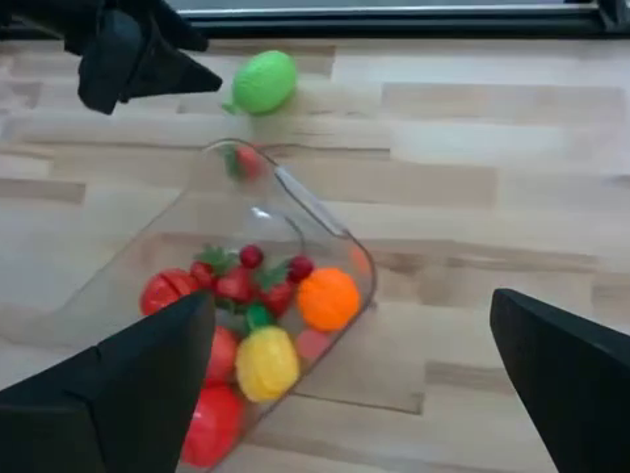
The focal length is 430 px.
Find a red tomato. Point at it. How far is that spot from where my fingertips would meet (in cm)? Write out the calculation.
Where the fingertips would meet: at (367, 308), depth ≈ 10.9 cm
Red tomato: at (171, 284), depth ≈ 35.3 cm
Ahead = object depth - fingertip depth = 35.3 - 10.9 = 24.4 cm
Right of the fingertips ≈ -13.8 cm
Down from the fingertips ≈ 2.2 cm
Distance = sqrt(ahead^2 + right^2 + down^2) = sqrt(24.4^2 + (-13.8)^2 + 2.2^2) = 28.1 cm
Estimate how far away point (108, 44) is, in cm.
24.2
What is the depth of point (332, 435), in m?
0.35
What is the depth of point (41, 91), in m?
0.50
